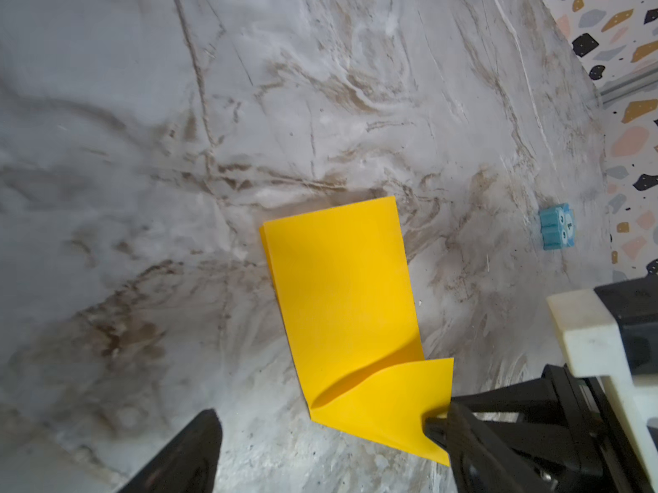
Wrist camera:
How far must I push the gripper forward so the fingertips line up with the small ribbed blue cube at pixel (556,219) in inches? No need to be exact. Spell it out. Eleven inches
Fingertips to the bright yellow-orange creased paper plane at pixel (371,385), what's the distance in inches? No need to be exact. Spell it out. Three inches
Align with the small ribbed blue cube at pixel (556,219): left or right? Right
